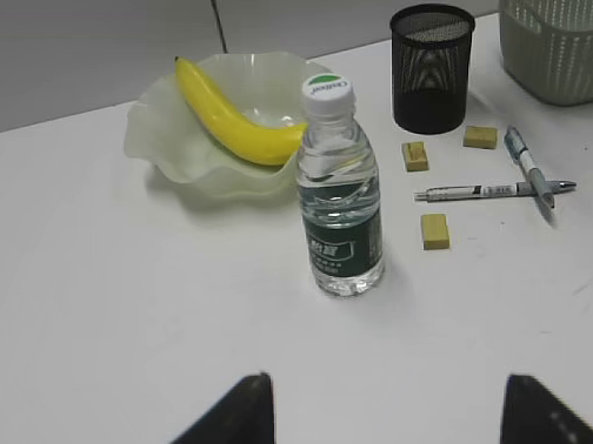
What gripper opening do I need for the bottle? approximately 2.2 inches
Guess how far the bottle is from the lens. approximately 14.9 inches
